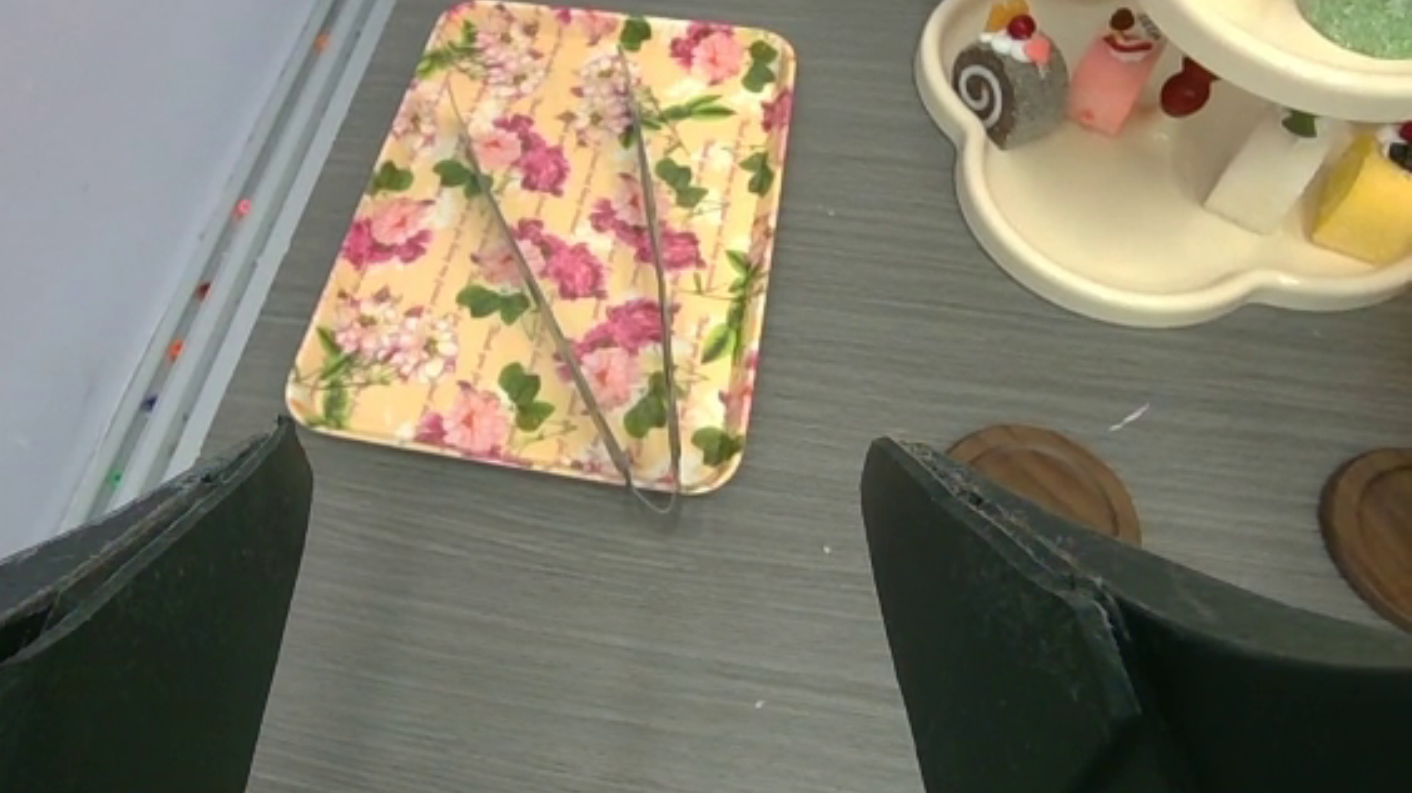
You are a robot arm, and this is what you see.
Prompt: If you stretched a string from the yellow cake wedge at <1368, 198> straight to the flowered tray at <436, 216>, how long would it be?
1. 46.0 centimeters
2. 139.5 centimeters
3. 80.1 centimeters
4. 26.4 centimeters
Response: 1

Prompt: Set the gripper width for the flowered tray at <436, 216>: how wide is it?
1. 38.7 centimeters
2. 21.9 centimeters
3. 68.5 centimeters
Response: 2

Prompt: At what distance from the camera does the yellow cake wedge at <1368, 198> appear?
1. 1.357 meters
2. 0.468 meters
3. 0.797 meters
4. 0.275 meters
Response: 2

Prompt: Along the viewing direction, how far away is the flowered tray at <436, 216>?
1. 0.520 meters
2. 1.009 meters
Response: 1

